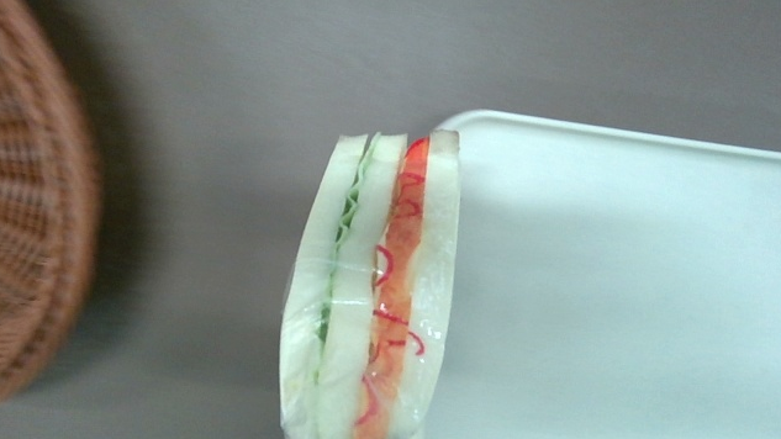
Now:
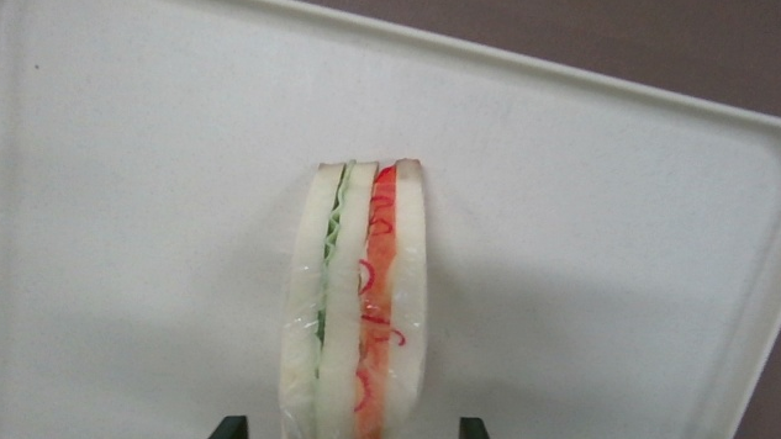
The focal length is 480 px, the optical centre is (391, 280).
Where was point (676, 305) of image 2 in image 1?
out of view
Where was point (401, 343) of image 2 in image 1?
moved
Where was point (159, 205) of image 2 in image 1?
[548, 295]
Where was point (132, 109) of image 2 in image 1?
[535, 225]
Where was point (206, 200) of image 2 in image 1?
[586, 288]
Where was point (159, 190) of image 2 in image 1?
[549, 284]
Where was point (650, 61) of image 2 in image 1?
out of view
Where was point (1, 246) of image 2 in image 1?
hidden
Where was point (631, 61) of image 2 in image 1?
out of view
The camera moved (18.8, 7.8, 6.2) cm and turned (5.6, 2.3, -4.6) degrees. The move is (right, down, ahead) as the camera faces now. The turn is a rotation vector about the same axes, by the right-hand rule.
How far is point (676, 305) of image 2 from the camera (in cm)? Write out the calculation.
Match in image 1: out of view, so can't triangulate
Depth ≈ 22.7 cm
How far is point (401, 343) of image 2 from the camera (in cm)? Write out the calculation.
Match in image 1: it moved, so can't triangulate
Depth ≈ 16.6 cm
